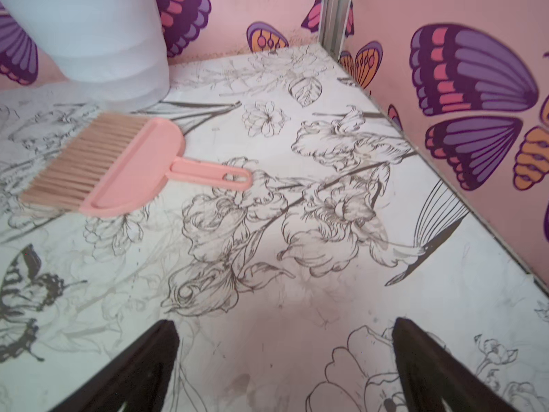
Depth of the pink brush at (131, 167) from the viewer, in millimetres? 226 mm.
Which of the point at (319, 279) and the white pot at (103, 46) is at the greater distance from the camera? The white pot at (103, 46).
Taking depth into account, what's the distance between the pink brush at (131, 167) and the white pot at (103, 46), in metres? 0.11 m.
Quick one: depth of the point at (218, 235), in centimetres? 19 cm.
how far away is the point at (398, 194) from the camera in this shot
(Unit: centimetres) 21 cm.
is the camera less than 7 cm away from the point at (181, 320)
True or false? False.
